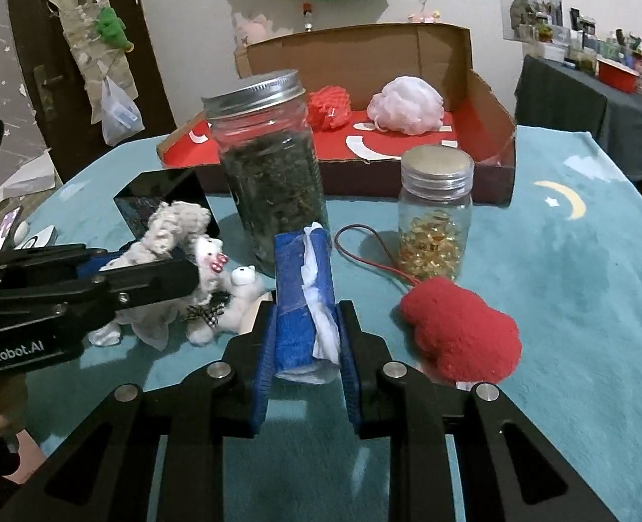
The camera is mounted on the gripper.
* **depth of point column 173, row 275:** 125 millimetres
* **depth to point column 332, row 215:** 253 millimetres
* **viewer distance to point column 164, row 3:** 1006 millimetres
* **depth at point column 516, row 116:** 1024 millimetres
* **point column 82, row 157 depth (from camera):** 991 millimetres
